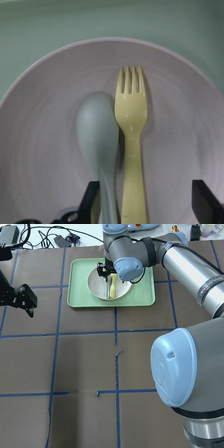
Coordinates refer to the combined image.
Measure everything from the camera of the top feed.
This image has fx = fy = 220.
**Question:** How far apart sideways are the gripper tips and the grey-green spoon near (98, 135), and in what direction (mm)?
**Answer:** To line the gripper up with the grey-green spoon near (98, 135), it needs to move 36 mm to the left.

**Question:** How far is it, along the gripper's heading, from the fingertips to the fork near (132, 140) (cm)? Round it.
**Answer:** To be level with the fork near (132, 140), the gripper must still advance 2 cm.

